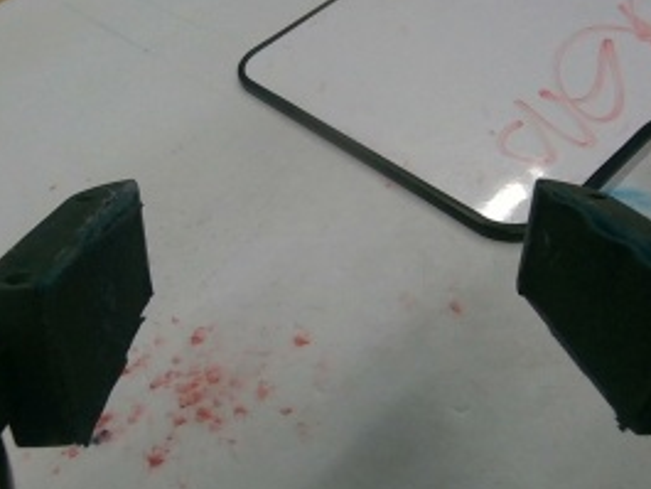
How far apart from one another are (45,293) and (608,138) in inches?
6.87

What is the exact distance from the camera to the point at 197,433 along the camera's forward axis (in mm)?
140

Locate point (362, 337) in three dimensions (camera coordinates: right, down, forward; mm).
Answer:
(10, 26, 150)

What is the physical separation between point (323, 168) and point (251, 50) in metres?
0.090

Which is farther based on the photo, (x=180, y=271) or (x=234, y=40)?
(x=234, y=40)

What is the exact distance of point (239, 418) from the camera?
141mm

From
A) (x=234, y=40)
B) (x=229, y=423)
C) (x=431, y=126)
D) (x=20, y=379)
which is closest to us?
(x=20, y=379)

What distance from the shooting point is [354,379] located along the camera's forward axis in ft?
0.470

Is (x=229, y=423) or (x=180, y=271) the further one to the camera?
(x=180, y=271)

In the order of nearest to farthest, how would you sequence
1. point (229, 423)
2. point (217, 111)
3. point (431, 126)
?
point (229, 423) → point (431, 126) → point (217, 111)

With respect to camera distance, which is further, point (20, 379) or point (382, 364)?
point (382, 364)

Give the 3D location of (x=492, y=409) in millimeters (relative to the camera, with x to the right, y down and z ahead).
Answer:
(41, 41, 133)

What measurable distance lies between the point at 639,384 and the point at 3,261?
9.5cm

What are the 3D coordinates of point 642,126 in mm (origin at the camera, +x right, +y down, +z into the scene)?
(104, -39, 178)

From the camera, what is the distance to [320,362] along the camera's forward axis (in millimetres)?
148

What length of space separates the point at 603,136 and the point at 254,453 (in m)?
0.148

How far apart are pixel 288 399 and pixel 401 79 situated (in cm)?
13.6

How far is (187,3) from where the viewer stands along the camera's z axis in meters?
0.295

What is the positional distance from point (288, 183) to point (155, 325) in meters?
0.069

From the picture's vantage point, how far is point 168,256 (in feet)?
0.592

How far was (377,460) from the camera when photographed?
0.424ft

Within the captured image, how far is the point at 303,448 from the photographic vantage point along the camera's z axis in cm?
13.4

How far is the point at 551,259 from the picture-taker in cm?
10.1
